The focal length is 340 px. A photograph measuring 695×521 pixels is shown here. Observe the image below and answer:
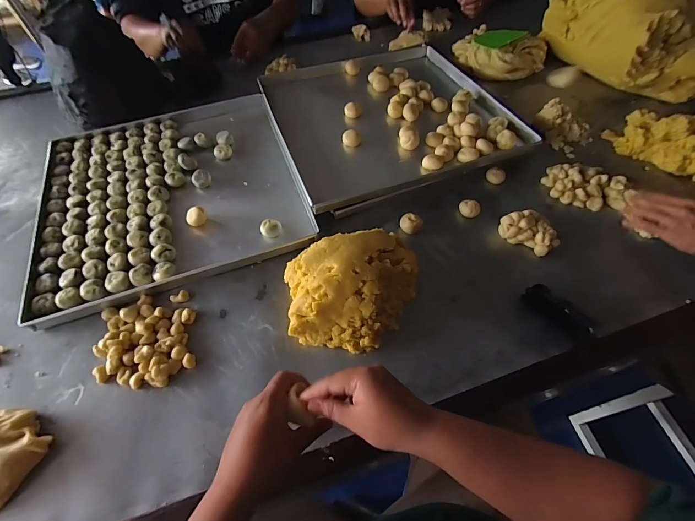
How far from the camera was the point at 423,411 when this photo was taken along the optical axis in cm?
35.0

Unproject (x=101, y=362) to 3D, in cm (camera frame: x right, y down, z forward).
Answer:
(-38.2, 15.8, 53.3)

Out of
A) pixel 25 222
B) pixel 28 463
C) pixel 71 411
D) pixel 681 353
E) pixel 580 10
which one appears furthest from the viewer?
pixel 580 10

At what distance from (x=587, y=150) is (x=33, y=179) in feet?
4.128

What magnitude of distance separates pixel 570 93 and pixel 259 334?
1.007 meters

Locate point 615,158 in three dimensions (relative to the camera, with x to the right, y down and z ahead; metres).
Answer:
(0.588, -0.224, 0.752)

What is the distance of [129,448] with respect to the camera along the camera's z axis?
1.533 ft

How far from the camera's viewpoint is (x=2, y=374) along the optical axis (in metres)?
0.535

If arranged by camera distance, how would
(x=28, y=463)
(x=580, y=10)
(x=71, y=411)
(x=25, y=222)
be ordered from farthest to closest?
(x=580, y=10) > (x=25, y=222) > (x=71, y=411) > (x=28, y=463)

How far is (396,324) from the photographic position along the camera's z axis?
21.94 inches

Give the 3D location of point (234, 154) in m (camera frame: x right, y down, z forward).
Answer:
(-0.268, -0.251, 0.813)

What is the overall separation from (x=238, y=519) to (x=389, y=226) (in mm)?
502

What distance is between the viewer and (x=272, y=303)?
59.0 cm

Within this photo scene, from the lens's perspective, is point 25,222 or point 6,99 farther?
point 6,99

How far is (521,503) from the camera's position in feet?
1.039

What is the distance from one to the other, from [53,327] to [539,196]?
3.061 ft

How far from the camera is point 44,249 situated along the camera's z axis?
2.080 feet

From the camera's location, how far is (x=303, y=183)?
26.14 inches

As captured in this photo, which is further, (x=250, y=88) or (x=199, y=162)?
(x=250, y=88)

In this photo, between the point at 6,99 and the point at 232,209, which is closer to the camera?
the point at 232,209

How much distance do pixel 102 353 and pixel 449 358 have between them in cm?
53.6

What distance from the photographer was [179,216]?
69.1 cm

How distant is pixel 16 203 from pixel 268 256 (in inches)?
22.61
